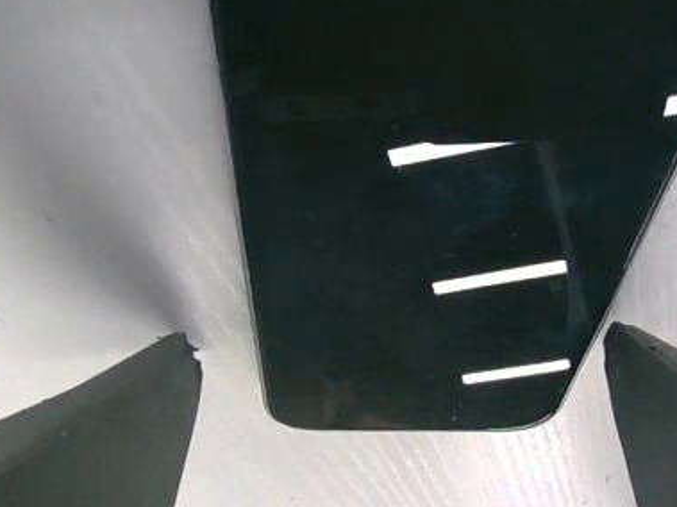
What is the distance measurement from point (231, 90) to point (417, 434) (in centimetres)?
11.5

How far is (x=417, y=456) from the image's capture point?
19.6 centimetres

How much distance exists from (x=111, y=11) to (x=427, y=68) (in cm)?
4.6

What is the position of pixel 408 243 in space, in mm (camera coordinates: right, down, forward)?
(13, -2, 128)

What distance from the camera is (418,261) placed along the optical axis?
0.431 feet

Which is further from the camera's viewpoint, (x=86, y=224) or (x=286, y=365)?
(x=286, y=365)

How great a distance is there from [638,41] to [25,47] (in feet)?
0.294

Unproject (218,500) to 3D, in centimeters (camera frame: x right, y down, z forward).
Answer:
(-3.7, 7.6, 21.8)

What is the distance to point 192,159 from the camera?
0.121 m

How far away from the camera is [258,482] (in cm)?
20.9

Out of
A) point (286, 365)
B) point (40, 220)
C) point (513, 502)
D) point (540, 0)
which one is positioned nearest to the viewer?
point (540, 0)

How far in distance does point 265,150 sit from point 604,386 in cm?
10.7

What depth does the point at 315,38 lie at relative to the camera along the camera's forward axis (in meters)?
0.100

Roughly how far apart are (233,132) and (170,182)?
1.8 cm

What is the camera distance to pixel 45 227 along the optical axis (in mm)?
134

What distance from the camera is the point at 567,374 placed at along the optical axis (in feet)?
0.519

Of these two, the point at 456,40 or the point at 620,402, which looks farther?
the point at 620,402

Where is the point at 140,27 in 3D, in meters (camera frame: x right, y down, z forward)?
(-0.028, -0.033, 0.103)

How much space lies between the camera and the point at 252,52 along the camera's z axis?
0.102 meters

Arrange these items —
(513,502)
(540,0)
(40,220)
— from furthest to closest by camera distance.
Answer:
(513,502), (40,220), (540,0)

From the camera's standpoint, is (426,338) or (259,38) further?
(426,338)

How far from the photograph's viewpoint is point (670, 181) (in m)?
0.117

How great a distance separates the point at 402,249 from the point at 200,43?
0.050 meters
